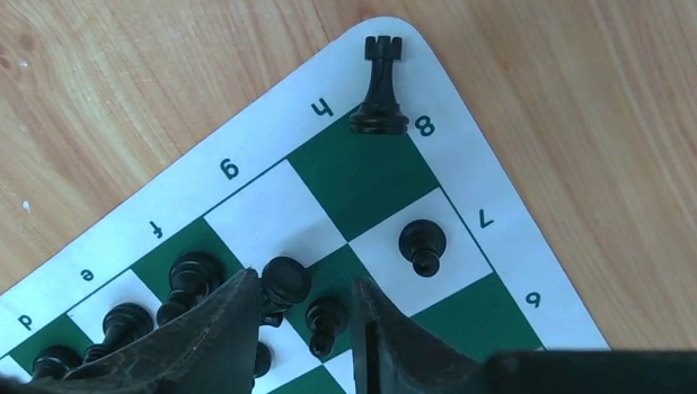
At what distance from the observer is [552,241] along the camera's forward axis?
16.8cm

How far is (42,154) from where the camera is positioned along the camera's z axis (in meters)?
0.166

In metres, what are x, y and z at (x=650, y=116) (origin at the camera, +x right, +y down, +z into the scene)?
(0.093, -0.025, 0.154)

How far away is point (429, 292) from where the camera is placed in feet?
0.572

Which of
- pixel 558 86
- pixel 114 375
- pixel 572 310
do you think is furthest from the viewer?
pixel 572 310

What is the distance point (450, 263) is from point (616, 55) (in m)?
0.082

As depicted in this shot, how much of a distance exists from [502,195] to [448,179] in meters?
0.019

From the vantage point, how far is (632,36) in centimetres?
14.8

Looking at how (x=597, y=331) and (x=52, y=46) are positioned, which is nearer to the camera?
(x=52, y=46)

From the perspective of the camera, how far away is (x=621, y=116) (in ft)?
0.508

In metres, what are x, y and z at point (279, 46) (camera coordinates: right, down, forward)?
(-0.022, -0.047, 0.152)

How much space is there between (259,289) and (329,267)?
27 mm

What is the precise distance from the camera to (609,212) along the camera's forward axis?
0.539ft

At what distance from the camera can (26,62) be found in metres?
0.156

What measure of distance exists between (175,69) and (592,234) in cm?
14.9

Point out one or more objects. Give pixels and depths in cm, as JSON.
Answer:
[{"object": "black pawn", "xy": [323, 323], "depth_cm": 17.0}, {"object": "black rook", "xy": [378, 91], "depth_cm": 14.5}]

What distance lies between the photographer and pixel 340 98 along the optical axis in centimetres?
15.5

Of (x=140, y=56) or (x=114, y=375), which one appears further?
(x=140, y=56)
